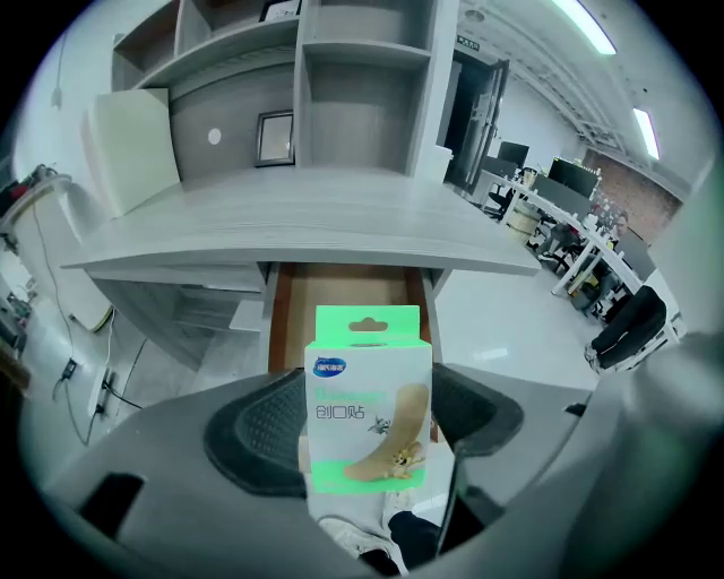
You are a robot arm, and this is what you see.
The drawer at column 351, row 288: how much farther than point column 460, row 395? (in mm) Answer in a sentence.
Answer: The depth gap between point column 460, row 395 and the farther drawer at column 351, row 288 is 186 mm.
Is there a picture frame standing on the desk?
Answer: Yes, a dark picture frame is standing at the back of the desk.
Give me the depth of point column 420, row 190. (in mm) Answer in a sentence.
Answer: Seen from the camera, point column 420, row 190 lies at a depth of 257 mm.
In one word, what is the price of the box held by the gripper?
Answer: Unknown
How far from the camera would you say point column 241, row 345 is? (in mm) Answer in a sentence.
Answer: Measured from the camera, point column 241, row 345 is 668 mm away.
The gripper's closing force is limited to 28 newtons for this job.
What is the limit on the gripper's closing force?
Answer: 28 newtons
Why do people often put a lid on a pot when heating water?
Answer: A lid keeps the heat in, so the water boils sooner.
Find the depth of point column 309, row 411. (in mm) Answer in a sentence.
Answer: Point column 309, row 411 sits 79 mm from the camera.
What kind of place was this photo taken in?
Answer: An indoor office
